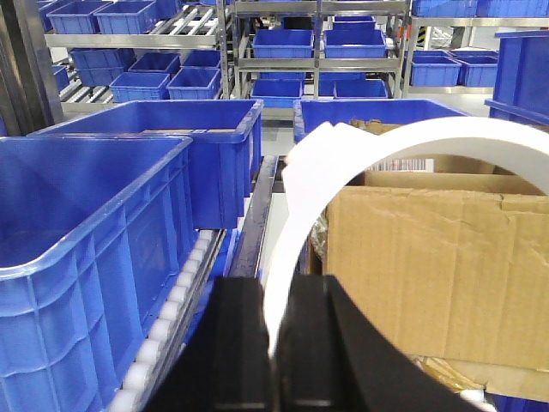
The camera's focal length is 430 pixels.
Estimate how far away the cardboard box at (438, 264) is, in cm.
37.8
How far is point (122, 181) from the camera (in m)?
0.649
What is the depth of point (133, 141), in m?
0.630
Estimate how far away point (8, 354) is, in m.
0.283
